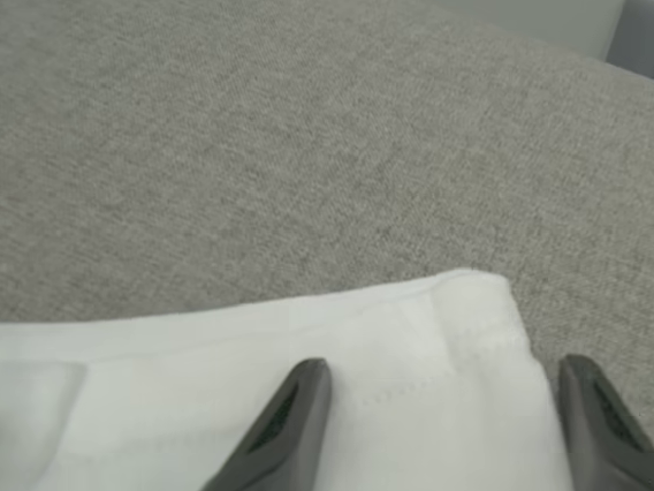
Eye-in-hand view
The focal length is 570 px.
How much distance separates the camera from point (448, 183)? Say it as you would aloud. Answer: Five inches
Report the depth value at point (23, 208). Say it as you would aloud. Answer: Five inches
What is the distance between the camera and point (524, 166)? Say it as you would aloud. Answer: Five inches
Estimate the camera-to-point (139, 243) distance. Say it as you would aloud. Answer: Five inches
